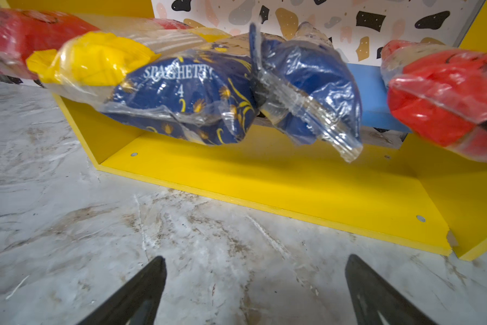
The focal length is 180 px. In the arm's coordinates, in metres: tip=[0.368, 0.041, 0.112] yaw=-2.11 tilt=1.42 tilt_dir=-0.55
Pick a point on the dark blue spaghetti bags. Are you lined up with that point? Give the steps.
Dark blue spaghetti bags: pixel (183, 92)
Going straight down, the gripper lands: below the picture
Error right in the picture ≈ -0.039 m
Error up in the picture ≈ 0.046 m
Picture right, in the arm's axes = (cos(yaw), sin(yaw)) = (cos(-2.11), sin(-2.11)) = (-0.513, -0.858)
Picture up, in the arm's axes = (-sin(yaw), cos(yaw)) = (0.858, -0.513)
Move = error right · picture right + error up · picture up = -0.039 · (-0.513, -0.858) + 0.046 · (0.858, -0.513) = (0.059, 0.010) m
New position = tip + move = (0.368, 0.041) + (0.059, 0.010) = (0.427, 0.051) m
Length of the move = √(0.059² + 0.010²) = 0.060 m
Lined up (within 0.02 m)? 0.060 ≥ 0.02, so no
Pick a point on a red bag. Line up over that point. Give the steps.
Red bag: pixel (451, 103)
Going straight down, the gripper lands: below the picture
Error right in the picture ≈ 0.093 m
Error up in the picture ≈ 0.039 m
Picture right, in the arm's axes = (cos(yaw), sin(yaw)) = (cos(-2.11), sin(-2.11)) = (-0.513, -0.858)
Picture up, in the arm's axes = (-sin(yaw), cos(yaw)) = (0.858, -0.513)
Move = error right · picture right + error up · picture up = 0.093 · (-0.513, -0.858) + 0.039 · (0.858, -0.513) = (-0.014, -0.100) m
New position = tip + move = (0.368, 0.041) + (-0.014, -0.100) = (0.354, -0.059) m
Length of the move = √((-0.014)² + (-0.100)²) = 0.101 m
Already lined up (within 0.02 m)? 0.101 ≥ 0.02, so no
